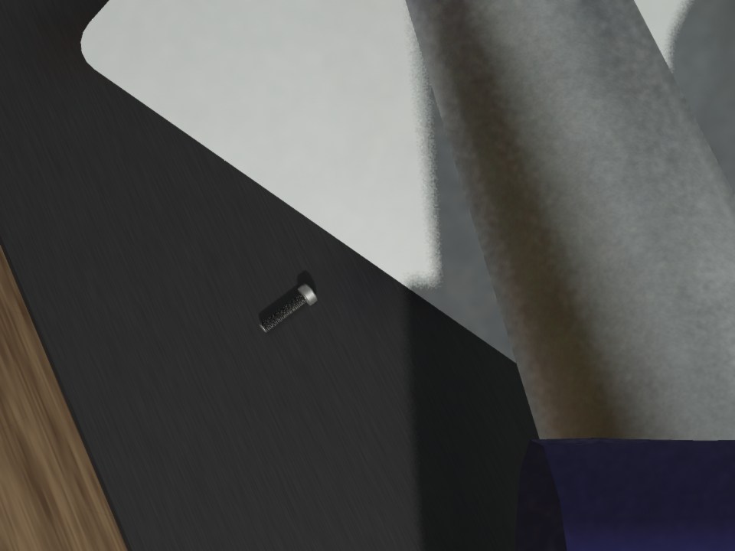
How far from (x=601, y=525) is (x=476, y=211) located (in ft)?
0.376

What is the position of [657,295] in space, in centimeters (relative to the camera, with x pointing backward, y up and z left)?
(-24.6, -0.4, -5.6)

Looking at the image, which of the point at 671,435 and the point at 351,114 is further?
the point at 351,114

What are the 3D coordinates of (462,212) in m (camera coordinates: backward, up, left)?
(-0.583, 0.029, -0.043)

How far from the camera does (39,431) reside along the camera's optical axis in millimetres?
1272

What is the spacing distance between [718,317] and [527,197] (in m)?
0.054

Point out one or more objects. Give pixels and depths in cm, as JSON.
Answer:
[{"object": "bolt", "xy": [290, 307], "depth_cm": 56.3}]

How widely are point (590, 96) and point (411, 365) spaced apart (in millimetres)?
288

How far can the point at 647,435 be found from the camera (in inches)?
9.04

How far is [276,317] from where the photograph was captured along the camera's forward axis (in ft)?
1.841

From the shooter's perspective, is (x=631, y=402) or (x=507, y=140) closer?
(x=631, y=402)

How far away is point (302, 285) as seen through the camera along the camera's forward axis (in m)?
0.565

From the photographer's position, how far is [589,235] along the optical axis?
0.859 ft

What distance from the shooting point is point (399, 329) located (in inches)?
22.33

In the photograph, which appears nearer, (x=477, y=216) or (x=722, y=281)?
(x=722, y=281)

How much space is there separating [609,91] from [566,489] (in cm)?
11.3

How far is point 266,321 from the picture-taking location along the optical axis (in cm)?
56.1

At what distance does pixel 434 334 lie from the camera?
567 mm
